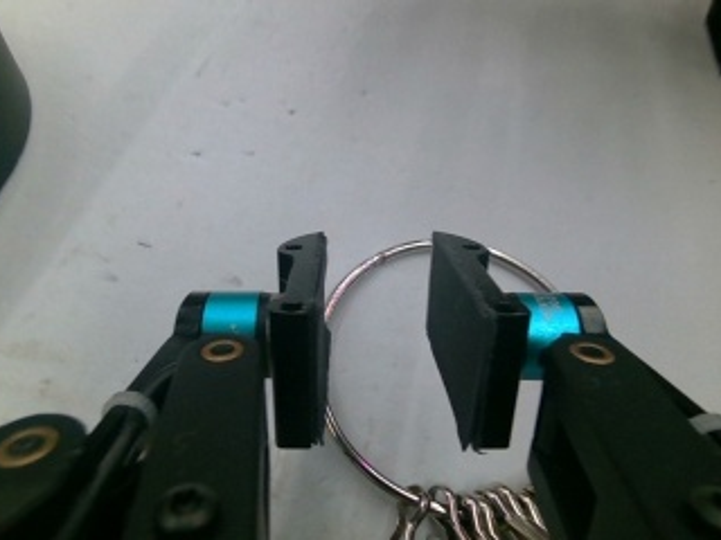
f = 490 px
Question: How far apart are the point at (638, 70) and the point at (285, 91) in real space, point to point, in mm? Roughly is fine.
Answer: 174

Question: Figure out the depth difference between the point at (377, 23) and the closer point at (341, 277)
I need it in mm. Roughly is fine.
Answer: 73

Question: Which lies at the greater depth: the point at (638, 70) or the point at (704, 183)?
Answer: point at (638, 70)

Question: Guess how far the point at (444, 484) is from the lens. I need it in mm. Roughly is fine.
Answer: 132

Question: Is the point at (248, 340) farther from the camera than the point at (285, 91), or is it the other way around?
Answer: point at (285, 91)

Question: Any idea how far the point at (341, 277) is from the point at (248, 340), in mm? Roughly is fine.
Answer: 88

